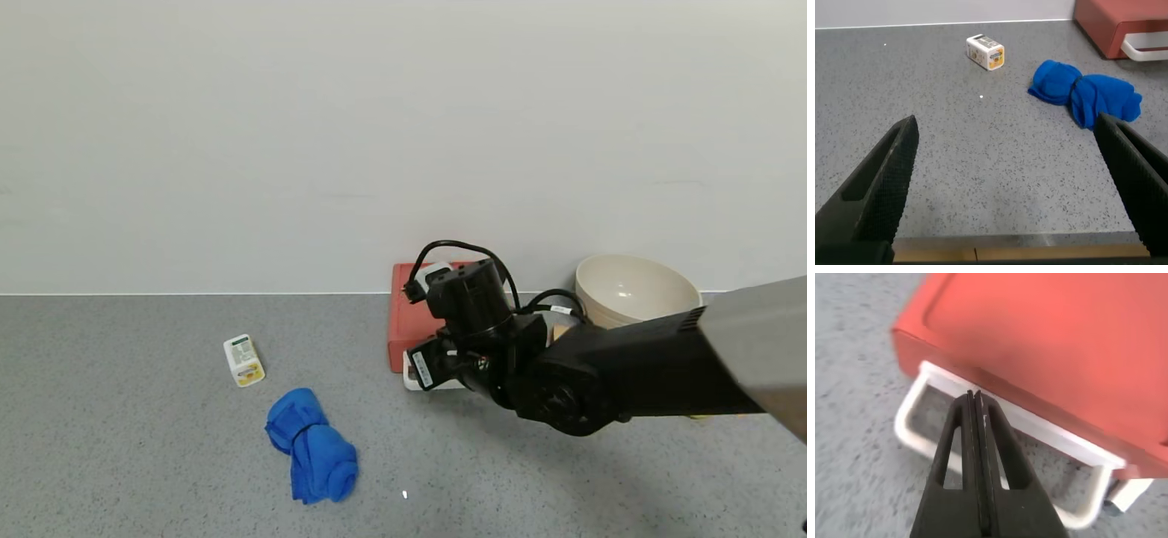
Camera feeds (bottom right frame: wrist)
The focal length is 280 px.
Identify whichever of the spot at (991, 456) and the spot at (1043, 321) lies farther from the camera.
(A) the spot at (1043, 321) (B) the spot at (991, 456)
(A)
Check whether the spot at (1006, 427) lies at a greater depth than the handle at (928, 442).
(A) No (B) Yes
(A)
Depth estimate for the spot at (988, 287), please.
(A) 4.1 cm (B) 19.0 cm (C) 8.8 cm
(B)
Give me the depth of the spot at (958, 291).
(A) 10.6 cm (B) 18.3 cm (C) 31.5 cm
(B)
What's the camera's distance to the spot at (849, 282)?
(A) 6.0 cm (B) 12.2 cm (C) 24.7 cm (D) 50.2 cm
(C)
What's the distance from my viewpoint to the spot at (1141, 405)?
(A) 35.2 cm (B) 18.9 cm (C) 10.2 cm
(B)
